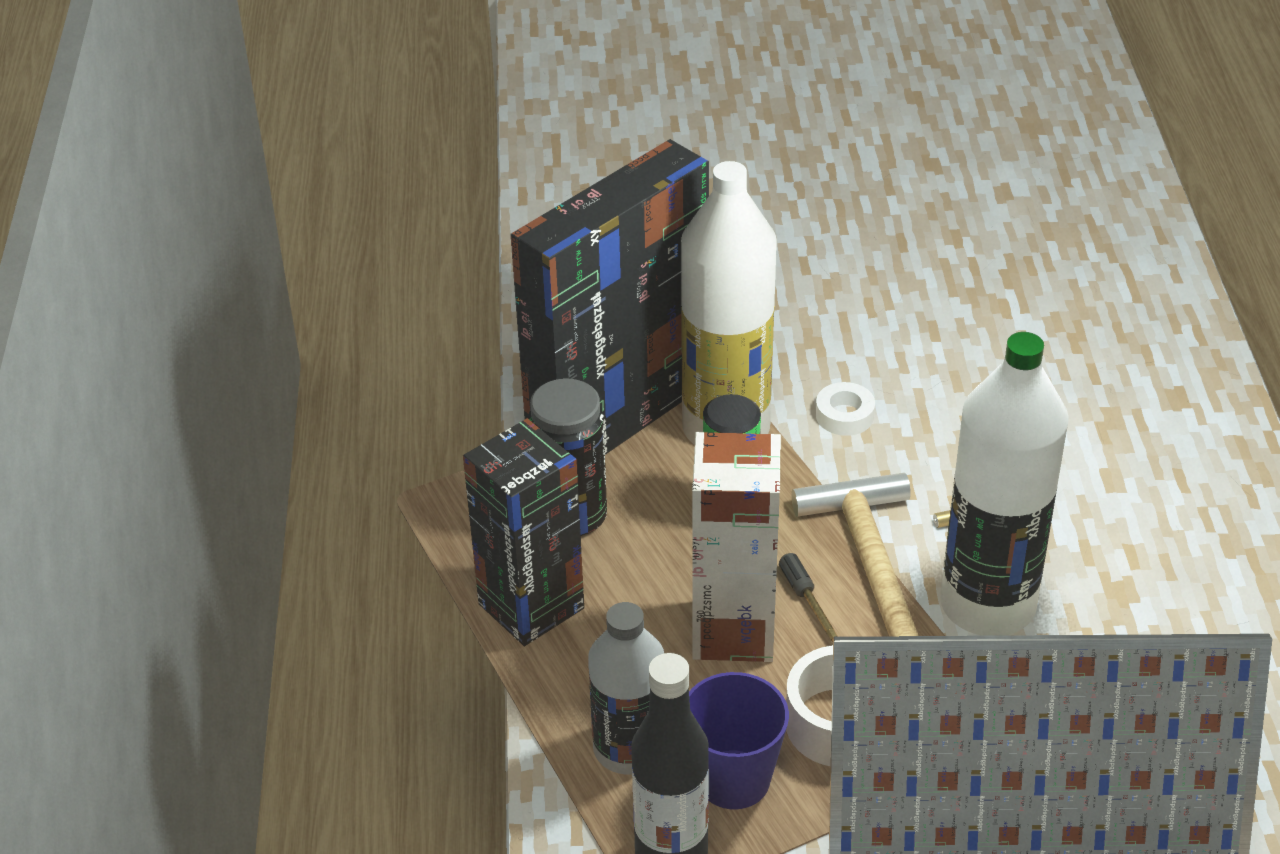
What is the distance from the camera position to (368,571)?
2.794 metres

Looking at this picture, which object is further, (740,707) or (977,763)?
(740,707)

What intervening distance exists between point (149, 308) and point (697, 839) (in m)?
0.774

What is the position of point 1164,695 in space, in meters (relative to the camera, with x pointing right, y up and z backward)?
(0.408, -0.209, -1.615)

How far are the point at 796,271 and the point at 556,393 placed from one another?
1.510 feet

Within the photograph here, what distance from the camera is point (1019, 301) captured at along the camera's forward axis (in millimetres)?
2210

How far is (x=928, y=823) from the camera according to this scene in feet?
5.444

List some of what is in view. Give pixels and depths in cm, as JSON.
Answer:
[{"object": "bottle", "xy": [727, 300], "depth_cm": 190.9}]

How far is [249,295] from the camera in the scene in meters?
2.644

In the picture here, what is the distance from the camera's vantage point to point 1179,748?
163.2 cm

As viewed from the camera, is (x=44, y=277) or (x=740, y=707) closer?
(x=44, y=277)

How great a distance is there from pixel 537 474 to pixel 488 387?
1316 mm

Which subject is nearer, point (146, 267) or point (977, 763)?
point (977, 763)

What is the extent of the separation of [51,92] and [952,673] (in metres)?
0.882

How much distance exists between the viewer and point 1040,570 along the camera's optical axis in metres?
1.837

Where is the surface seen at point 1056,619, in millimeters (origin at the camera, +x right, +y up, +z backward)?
(378, -175, -1882)

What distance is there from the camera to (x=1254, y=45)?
368.4 centimetres

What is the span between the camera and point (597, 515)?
6.408 feet
